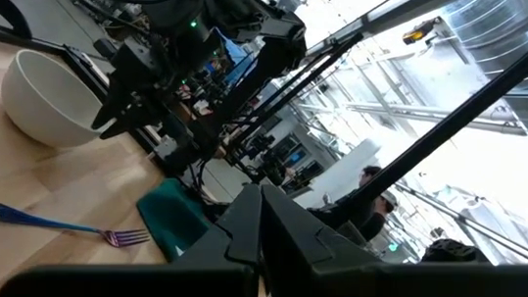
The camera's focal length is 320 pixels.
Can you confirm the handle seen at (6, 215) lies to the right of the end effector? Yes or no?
no

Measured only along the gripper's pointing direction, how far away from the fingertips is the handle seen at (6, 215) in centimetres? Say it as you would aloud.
seventeen centimetres

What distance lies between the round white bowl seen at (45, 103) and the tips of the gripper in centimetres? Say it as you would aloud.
thirty-seven centimetres

